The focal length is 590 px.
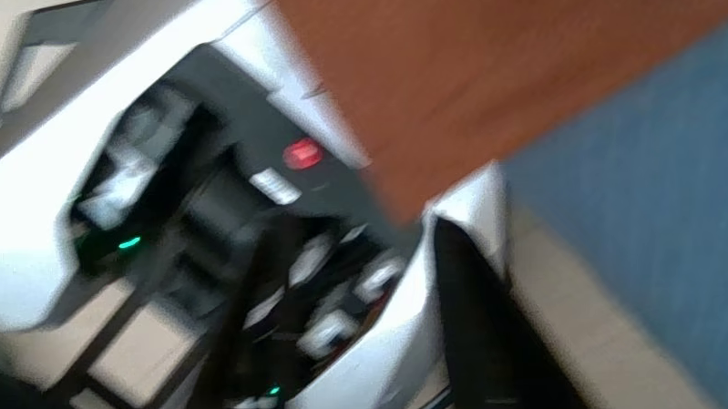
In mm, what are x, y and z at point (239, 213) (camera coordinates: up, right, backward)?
(-11, -139, -637)

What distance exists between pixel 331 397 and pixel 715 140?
56.0 centimetres

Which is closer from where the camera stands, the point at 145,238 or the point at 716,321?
the point at 716,321

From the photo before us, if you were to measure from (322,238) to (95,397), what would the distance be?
0.993ft

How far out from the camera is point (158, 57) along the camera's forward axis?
1.748 ft

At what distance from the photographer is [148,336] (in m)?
1.048

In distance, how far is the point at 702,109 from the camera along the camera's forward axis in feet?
0.474

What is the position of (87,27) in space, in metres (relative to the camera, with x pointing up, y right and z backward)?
(0.173, -0.271, -0.557)

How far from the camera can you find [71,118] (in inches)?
22.51

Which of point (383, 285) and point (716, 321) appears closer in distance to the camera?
point (716, 321)

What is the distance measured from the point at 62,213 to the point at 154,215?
102 millimetres

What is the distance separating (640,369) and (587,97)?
748 mm

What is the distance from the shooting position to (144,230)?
0.695 meters

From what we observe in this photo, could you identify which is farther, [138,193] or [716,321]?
[138,193]

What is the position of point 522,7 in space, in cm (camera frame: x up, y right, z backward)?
(4.5, 3.6, -14.0)

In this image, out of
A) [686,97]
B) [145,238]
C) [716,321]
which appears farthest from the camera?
[145,238]

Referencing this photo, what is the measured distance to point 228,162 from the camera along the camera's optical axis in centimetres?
63.1

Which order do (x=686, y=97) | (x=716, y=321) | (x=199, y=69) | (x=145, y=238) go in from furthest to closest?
(x=145, y=238), (x=199, y=69), (x=716, y=321), (x=686, y=97)

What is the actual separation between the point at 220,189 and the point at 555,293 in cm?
45.3

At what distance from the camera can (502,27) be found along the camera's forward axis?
143mm

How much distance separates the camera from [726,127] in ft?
0.473

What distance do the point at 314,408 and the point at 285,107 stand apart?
341 mm

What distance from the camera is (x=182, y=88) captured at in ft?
1.892
